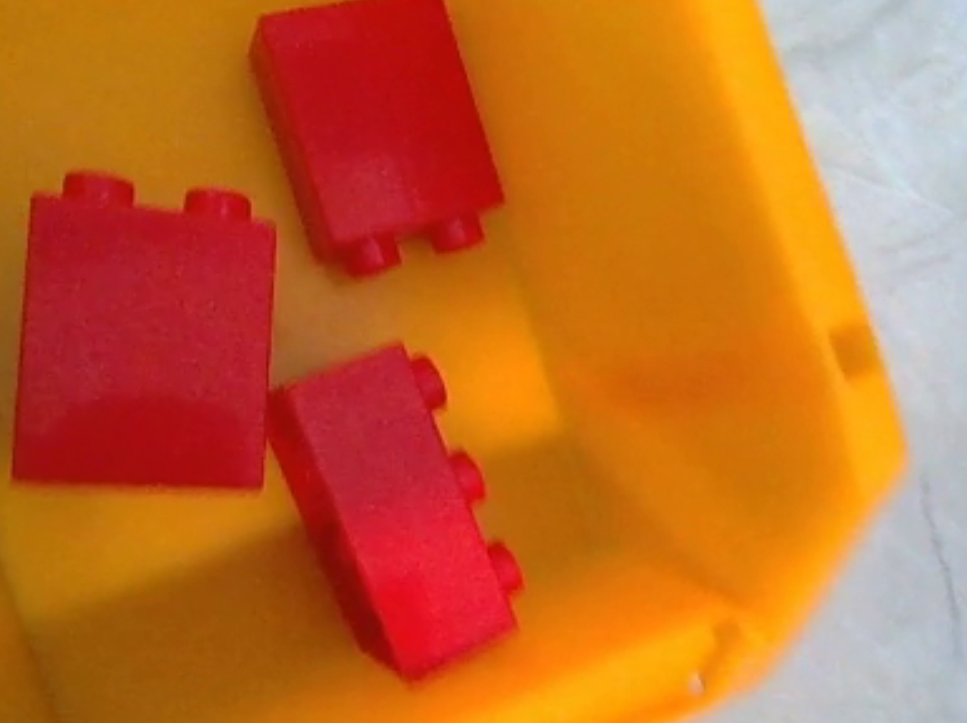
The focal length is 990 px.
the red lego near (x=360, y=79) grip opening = 0.033 m
